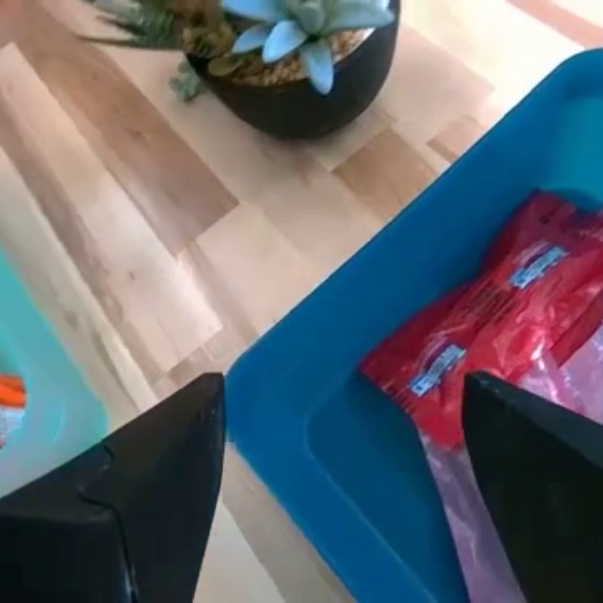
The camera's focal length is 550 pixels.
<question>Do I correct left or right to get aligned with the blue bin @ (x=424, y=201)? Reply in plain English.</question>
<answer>The blue bin @ (x=424, y=201)? right.</answer>
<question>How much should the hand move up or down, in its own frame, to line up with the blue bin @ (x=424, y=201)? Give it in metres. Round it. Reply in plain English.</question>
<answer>Shift 0.02 m up to line up.</answer>
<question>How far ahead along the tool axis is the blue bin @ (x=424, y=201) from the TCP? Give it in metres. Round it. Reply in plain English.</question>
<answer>Approx. 0.09 m.</answer>
